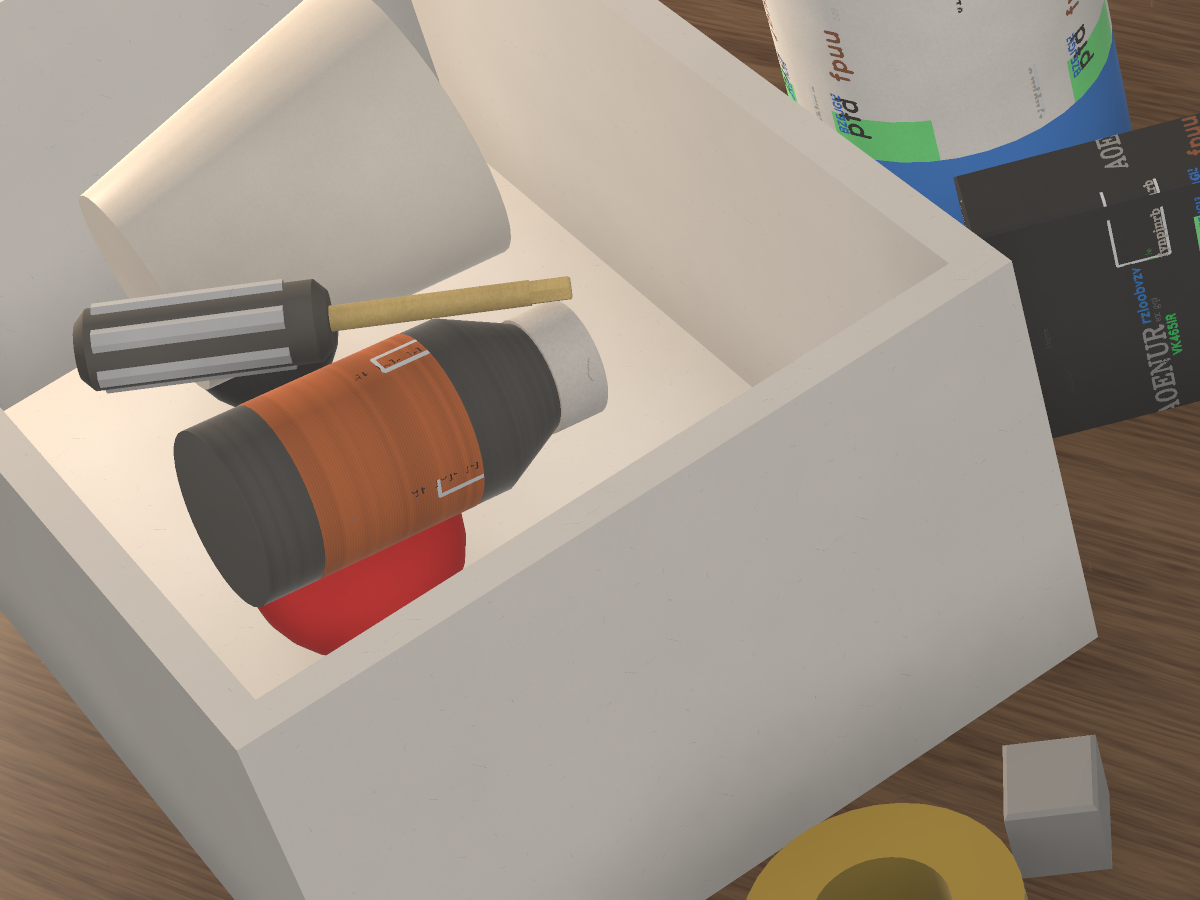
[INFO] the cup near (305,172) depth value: 949 millimetres
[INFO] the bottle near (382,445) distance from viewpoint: 880 millimetres
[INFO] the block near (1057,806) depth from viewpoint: 841 millimetres
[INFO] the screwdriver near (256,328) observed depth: 912 millimetres
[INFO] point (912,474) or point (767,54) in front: Point (912,474)
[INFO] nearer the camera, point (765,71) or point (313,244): Point (313,244)
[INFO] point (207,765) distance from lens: 826 millimetres
